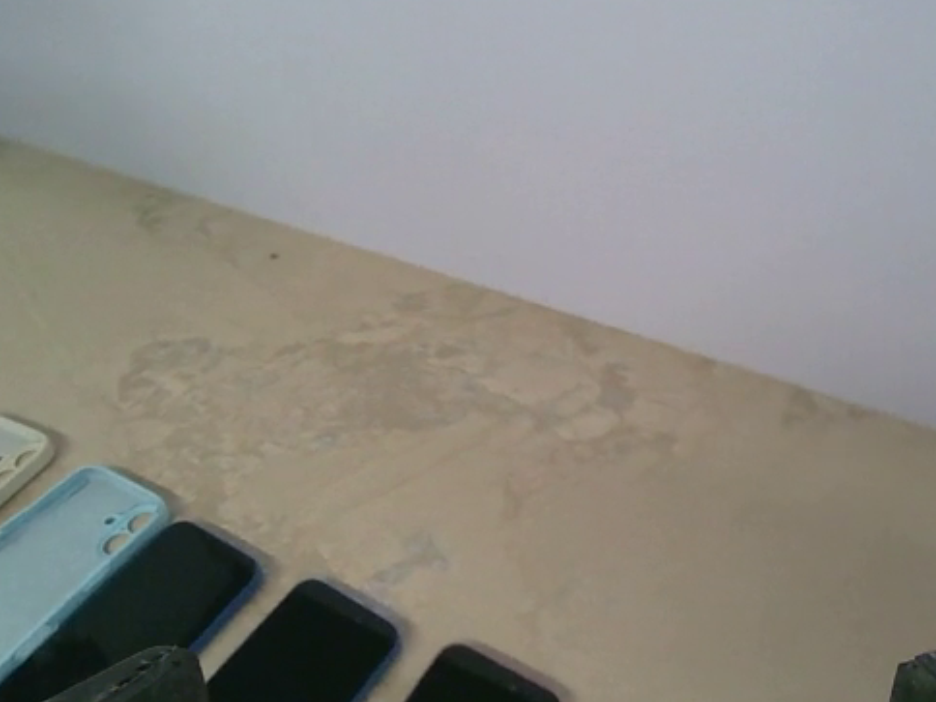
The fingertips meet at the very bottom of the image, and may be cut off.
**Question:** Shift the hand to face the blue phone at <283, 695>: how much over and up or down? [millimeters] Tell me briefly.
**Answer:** Go 130 millimeters left and 204 millimeters down.

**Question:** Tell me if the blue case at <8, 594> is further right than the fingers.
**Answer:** no

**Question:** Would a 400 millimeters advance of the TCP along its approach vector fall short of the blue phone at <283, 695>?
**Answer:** no

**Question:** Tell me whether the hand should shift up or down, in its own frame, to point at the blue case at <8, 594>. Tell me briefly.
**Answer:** Go down.

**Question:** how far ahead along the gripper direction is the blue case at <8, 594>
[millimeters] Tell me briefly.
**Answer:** Looks like 254 millimeters.

